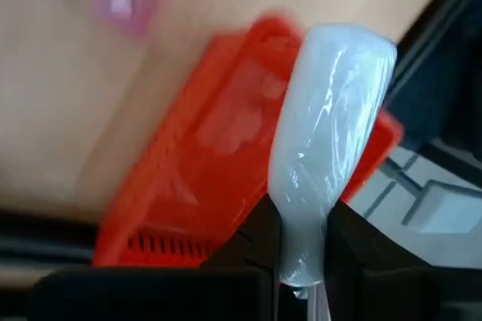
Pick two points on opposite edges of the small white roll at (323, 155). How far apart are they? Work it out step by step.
Actual span ≈ 2.3 cm
Edges: (275, 139), (356, 166)
Apparent span = √((356 - 275)² + (166 - 139)²) = 85 px
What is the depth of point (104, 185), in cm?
17.0
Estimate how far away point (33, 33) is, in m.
0.119
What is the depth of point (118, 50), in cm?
13.7
